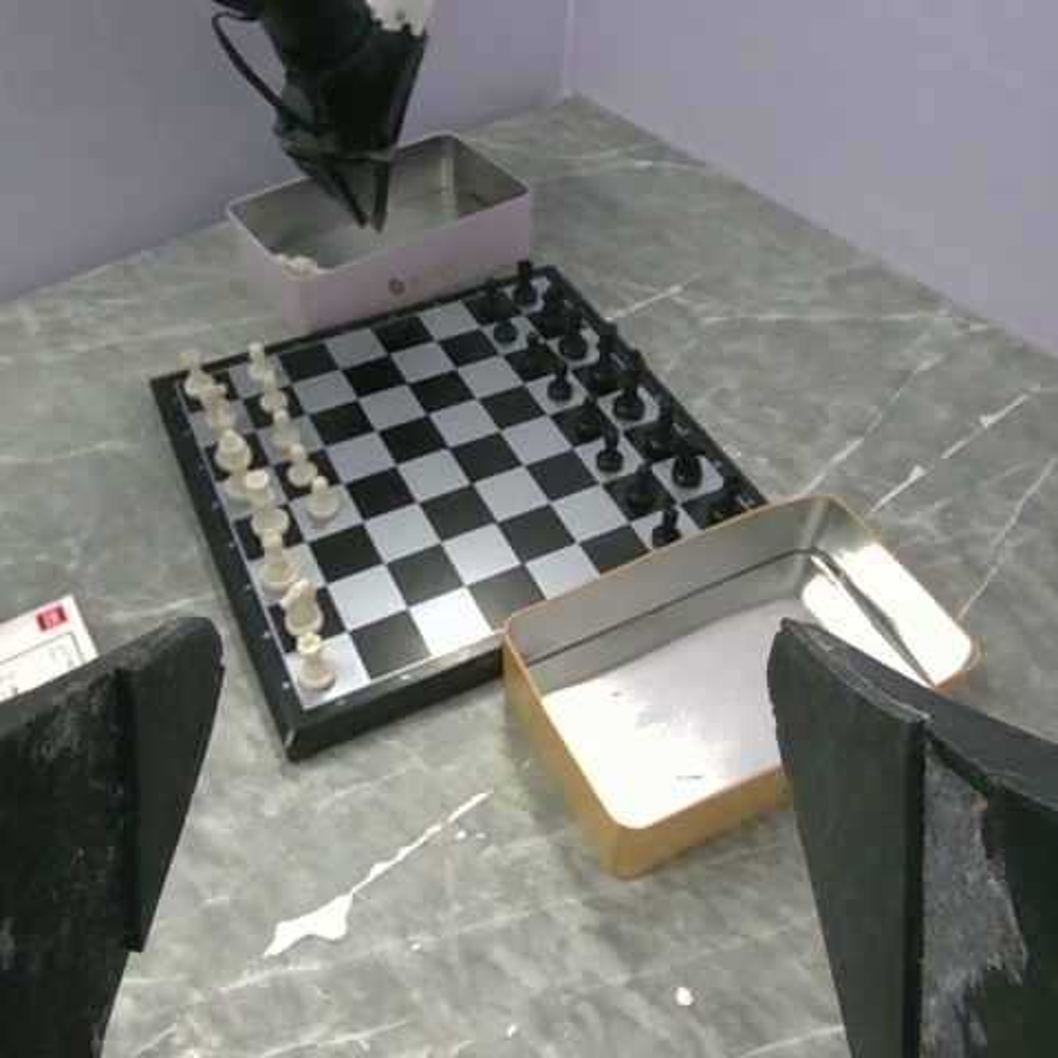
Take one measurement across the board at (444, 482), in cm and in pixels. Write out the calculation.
Real span ≈ 28.0 cm
Opposite edges: (218, 572), (669, 394)
Apparent span = √((669 − 218)² + (572 − 394)²) = 485 px
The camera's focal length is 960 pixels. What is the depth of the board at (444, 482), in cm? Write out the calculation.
Distance from the camera = focal length × real span ÷ apparent span = 960 × 28.0 ÷ 485 = 55.4 cm
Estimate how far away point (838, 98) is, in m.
0.689
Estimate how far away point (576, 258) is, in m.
0.708
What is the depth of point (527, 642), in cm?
44.8
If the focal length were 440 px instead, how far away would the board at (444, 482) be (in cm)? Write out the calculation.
Distance from the camera = focal length × real span ÷ apparent span = 440 × 28.0 ÷ 485 = 25.4 cm
